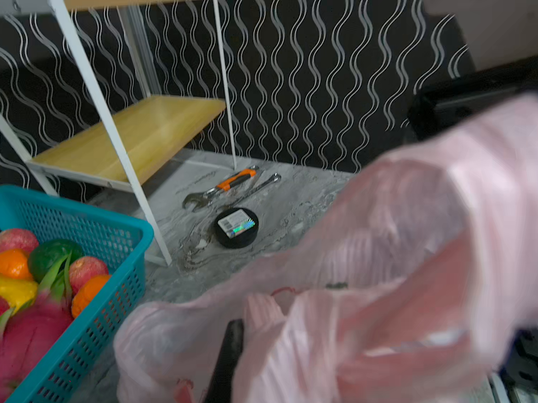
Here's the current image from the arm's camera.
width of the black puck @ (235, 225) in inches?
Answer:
Around 3.2 inches, I'd say.
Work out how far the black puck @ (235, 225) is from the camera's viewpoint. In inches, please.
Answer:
That's 16.9 inches.
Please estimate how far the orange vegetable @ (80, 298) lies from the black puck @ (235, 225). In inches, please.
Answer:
roughly 9.4 inches
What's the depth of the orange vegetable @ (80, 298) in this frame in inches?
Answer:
It's about 11.5 inches away.
